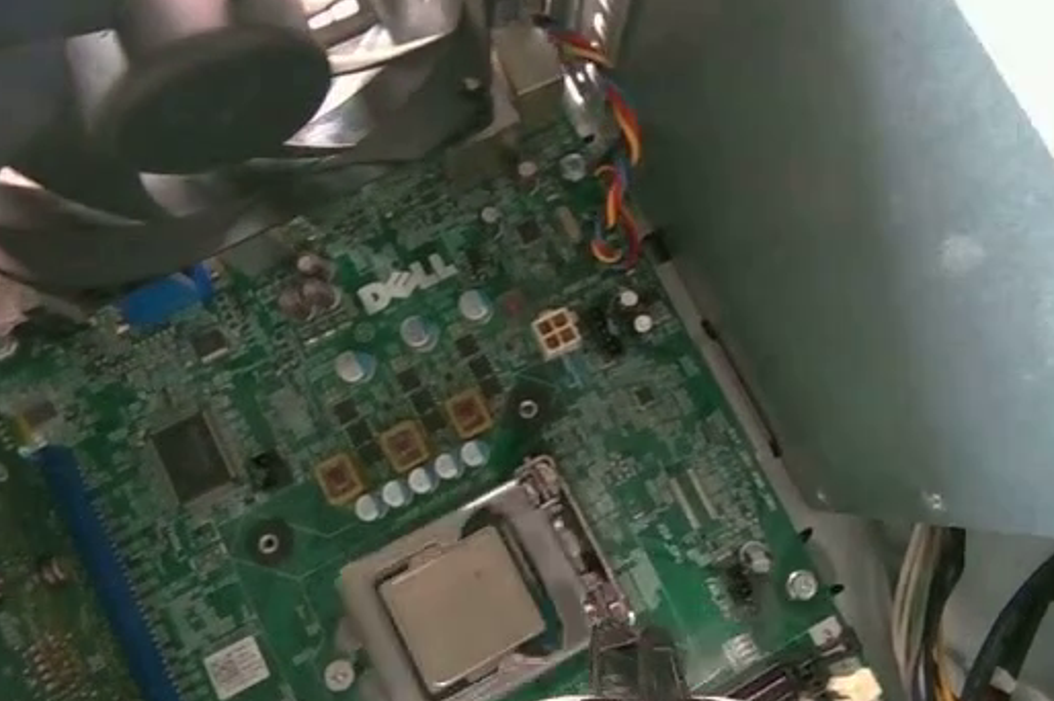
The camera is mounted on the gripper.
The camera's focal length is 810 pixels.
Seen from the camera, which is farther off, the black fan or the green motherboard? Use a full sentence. When the black fan and the green motherboard are compared by camera distance, the farther is the green motherboard.
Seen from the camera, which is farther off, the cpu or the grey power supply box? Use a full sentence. When the cpu and the grey power supply box are compared by camera distance, the farther is the cpu.
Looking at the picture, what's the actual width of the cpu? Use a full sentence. The width across the cpu works out to 0.03 m.
